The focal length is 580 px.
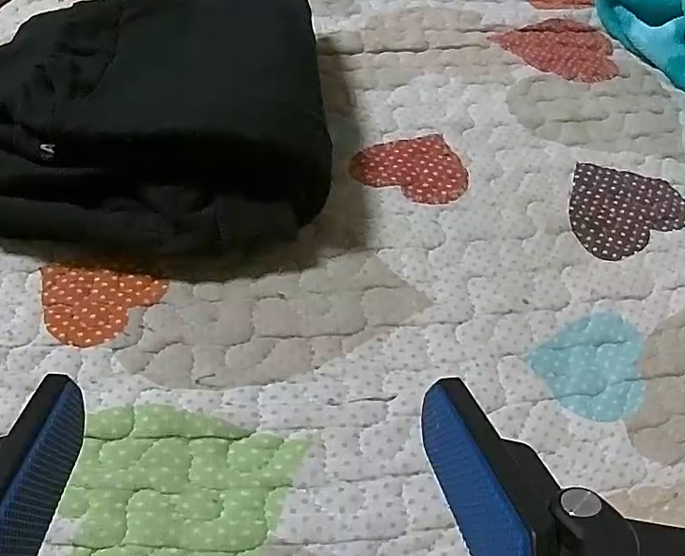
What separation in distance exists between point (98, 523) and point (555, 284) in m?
0.214

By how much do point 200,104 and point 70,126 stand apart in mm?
62

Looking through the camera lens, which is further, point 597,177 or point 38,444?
point 597,177

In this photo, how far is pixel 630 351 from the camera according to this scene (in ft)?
0.757

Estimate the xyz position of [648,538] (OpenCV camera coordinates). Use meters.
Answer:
(0.051, 0.042, 0.077)

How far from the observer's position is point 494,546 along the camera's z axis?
0.082 meters

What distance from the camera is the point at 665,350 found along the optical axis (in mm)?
230

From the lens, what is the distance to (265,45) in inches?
10.85

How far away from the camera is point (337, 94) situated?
1.142 ft

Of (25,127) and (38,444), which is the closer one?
(38,444)

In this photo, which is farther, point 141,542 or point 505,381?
point 505,381

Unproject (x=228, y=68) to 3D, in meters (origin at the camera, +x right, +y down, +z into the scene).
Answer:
(-0.054, -0.102, 0.263)

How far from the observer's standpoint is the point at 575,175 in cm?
30.1

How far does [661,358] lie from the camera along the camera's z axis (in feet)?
0.748

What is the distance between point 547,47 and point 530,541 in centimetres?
39.1

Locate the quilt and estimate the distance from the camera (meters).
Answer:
(185, 485), 0.186 meters

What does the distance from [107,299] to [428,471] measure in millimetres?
152

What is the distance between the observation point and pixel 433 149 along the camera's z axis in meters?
0.315
